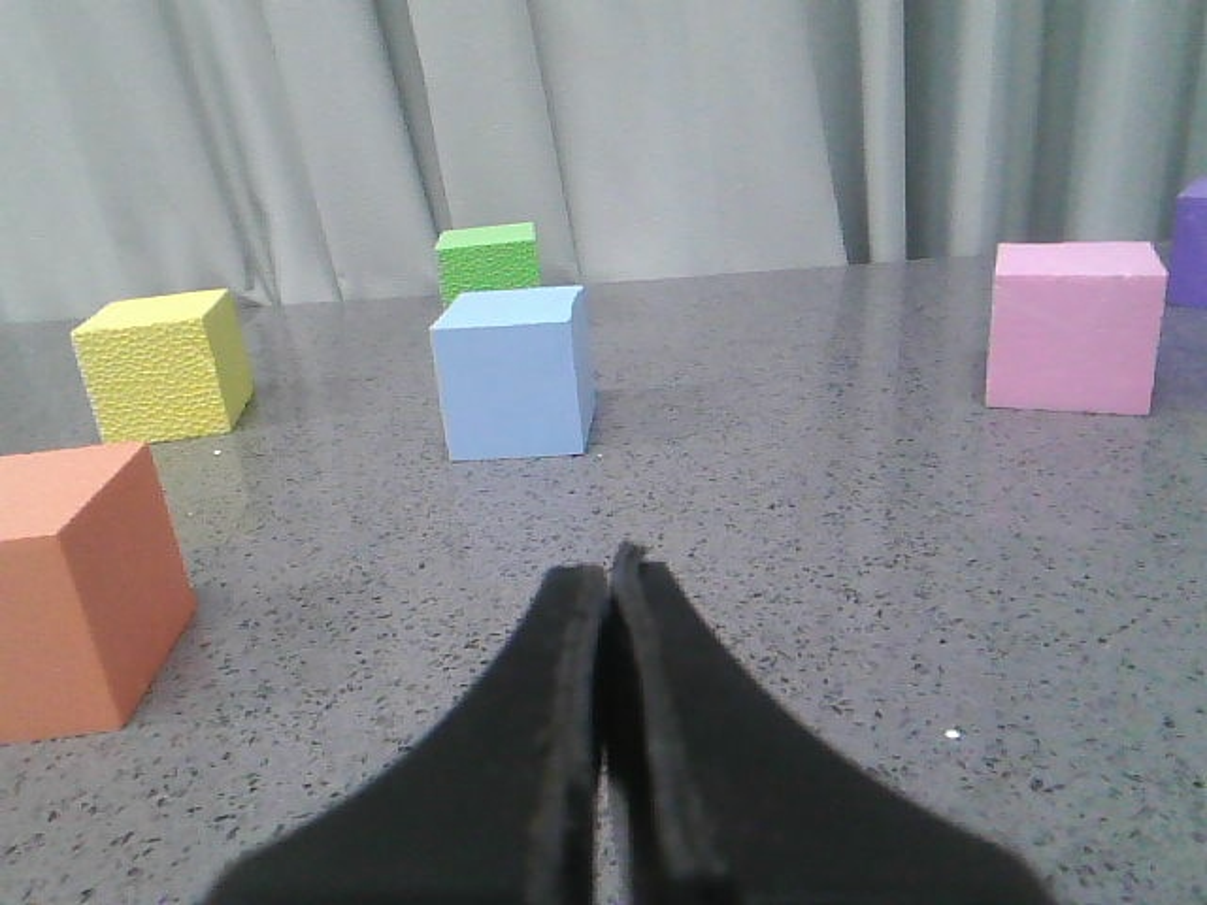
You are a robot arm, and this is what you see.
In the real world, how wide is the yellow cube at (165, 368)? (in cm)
8.0

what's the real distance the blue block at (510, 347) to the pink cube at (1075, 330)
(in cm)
23.3

